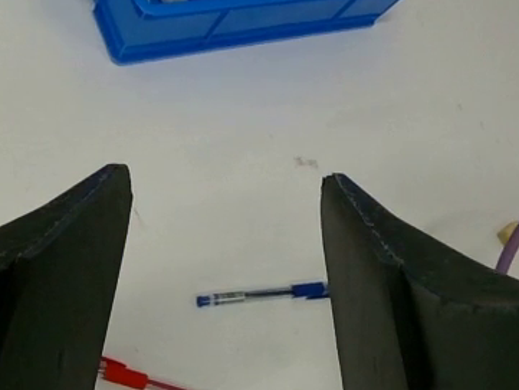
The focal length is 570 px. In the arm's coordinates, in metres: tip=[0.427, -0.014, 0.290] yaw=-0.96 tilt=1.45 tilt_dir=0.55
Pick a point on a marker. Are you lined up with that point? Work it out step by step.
Marker: pixel (312, 289)
Going straight down, the gripper lands at: (34, 344)
Gap right in the picture ≈ 0.211 m
Gap up in the picture ≈ 0.060 m
Picture right, in the arm's axes = (cos(yaw), sin(yaw)) = (cos(-0.96), sin(-0.96)) = (0.574, -0.819)
Picture up, in the arm's axes = (-sin(yaw), cos(yaw)) = (0.819, 0.574)
Move = gap right × picture right + gap up × picture up = 0.211 × (0.574, -0.819) + 0.060 × (0.819, 0.574) = (0.170, -0.138) m
New position = tip + move = (0.427, -0.014) + (0.170, -0.138) = (0.597, -0.152) m
Distance to move = √(0.170² + (-0.138)²) = 0.219 m
Lined up (within 0.02 m)? 0.219 ≥ 0.02, so no
